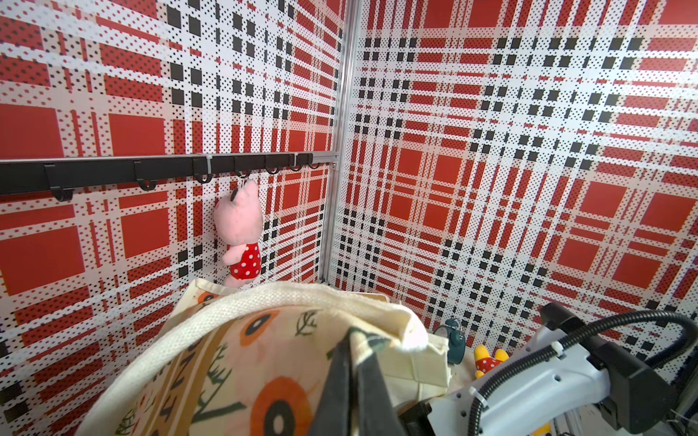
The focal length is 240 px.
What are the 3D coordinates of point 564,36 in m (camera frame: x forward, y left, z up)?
(0.571, -0.494, 0.393)

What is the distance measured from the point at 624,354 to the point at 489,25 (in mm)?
705

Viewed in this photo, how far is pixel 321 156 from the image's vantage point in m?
0.758

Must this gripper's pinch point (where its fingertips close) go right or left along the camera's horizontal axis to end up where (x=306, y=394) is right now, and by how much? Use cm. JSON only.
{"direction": "left", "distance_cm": 1.7}

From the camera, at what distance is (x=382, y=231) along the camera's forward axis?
0.874 metres

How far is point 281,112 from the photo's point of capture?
1.980ft

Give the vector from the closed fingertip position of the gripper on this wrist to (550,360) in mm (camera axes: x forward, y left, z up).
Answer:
(158, -205, -90)

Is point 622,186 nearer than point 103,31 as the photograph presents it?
No

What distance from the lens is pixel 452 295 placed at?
2.666ft

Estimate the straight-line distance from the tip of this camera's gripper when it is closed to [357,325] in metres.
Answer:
0.010

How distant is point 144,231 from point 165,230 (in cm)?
3.4

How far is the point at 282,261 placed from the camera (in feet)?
2.562

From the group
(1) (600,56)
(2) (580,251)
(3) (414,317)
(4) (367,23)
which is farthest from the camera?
(4) (367,23)

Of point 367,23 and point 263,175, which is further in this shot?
point 367,23

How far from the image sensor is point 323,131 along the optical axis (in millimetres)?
787

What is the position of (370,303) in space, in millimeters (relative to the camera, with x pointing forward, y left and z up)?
(116, -9, -39)

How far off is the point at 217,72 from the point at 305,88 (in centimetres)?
26.1

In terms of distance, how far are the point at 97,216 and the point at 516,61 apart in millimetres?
899

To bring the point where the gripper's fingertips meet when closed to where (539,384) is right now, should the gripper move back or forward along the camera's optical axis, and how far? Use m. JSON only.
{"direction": "forward", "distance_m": 0.150}

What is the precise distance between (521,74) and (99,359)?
1.035 metres

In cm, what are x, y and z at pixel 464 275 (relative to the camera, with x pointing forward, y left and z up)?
(78.2, -35.8, -18.0)

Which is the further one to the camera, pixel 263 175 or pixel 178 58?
pixel 263 175

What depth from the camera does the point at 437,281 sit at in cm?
82.4

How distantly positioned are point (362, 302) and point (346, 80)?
2.631 feet

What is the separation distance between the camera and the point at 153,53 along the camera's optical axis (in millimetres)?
351

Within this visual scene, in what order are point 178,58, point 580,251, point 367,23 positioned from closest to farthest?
point 178,58 < point 580,251 < point 367,23

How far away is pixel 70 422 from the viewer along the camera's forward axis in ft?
1.288
